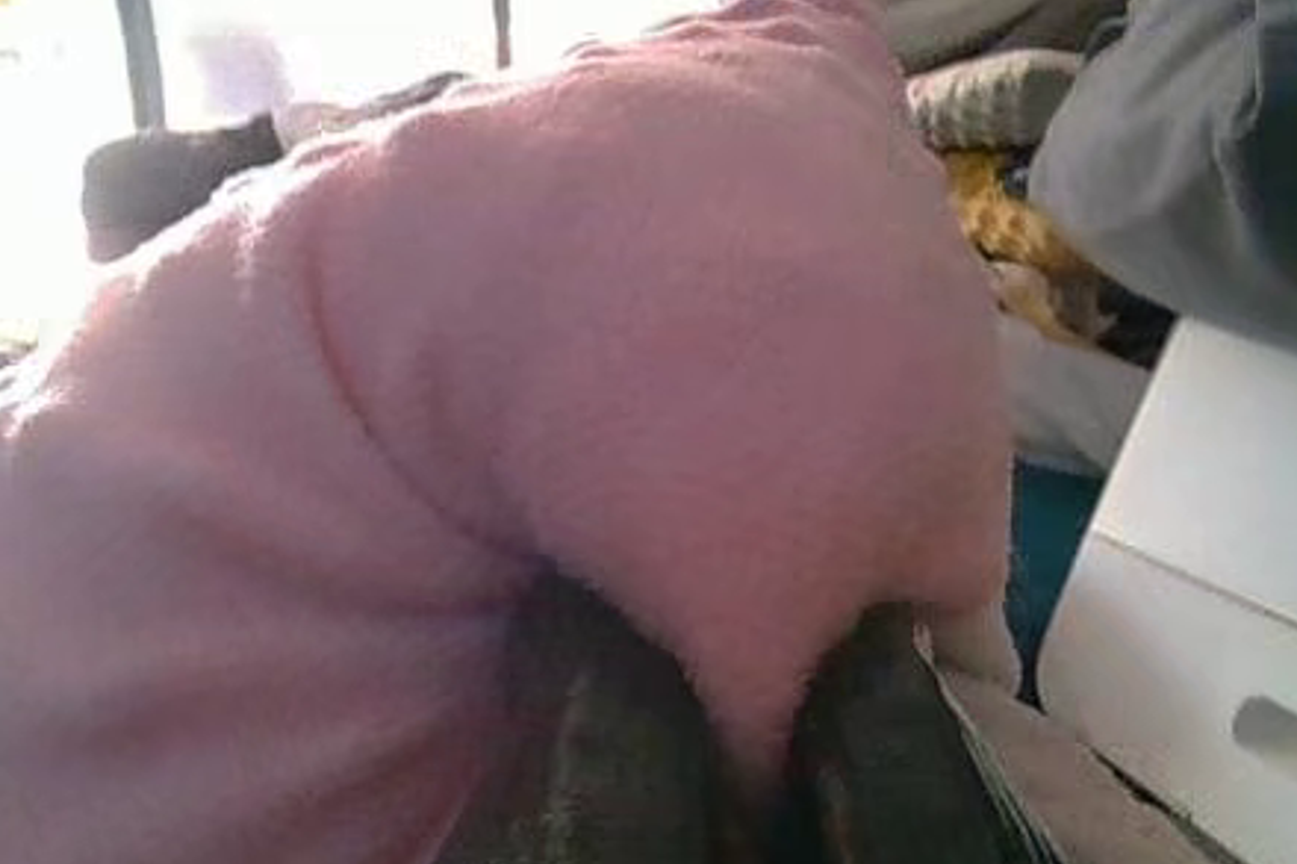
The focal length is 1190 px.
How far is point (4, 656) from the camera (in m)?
0.091
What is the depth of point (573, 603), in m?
0.086
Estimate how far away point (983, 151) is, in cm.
78.9
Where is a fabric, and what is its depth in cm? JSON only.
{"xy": [1000, 98], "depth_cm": 75.1}
